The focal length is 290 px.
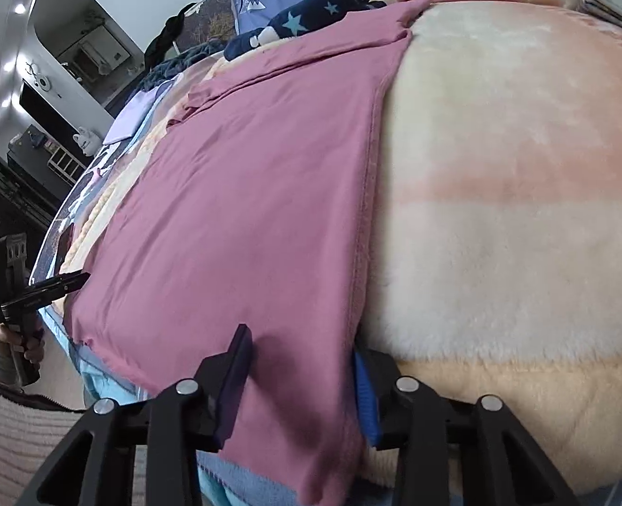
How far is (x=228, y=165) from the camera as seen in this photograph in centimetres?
22.6

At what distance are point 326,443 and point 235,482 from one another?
0.224 feet

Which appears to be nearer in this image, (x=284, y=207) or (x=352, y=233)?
(x=352, y=233)

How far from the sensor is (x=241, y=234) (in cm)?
16.7

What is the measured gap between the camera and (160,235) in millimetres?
219

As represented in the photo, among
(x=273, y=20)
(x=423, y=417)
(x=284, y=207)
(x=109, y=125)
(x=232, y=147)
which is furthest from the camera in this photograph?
(x=109, y=125)

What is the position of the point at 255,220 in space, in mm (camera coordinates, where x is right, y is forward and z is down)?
(-33, 167, -19)

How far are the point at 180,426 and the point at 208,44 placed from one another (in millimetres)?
1530

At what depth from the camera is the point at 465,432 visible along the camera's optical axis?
0.062 metres

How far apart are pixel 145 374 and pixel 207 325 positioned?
7.1 cm

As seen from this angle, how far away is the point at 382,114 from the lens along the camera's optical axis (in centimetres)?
17.0

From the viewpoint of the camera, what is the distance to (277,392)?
10.6cm

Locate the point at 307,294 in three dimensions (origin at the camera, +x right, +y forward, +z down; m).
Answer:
(-0.001, 0.124, 0.018)

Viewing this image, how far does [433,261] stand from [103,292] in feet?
0.911

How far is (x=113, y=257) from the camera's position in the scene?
26.2cm

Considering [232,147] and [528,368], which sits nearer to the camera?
[528,368]

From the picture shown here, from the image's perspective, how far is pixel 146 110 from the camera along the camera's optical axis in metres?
0.871

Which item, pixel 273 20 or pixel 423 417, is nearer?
pixel 423 417

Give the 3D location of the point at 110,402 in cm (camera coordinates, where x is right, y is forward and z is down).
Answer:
(-5.8, 6.1, 4.4)

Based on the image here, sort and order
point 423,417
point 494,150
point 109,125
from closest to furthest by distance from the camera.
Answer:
point 423,417 → point 494,150 → point 109,125

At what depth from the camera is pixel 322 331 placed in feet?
0.360

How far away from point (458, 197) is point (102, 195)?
0.805m

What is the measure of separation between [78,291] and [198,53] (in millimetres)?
1305
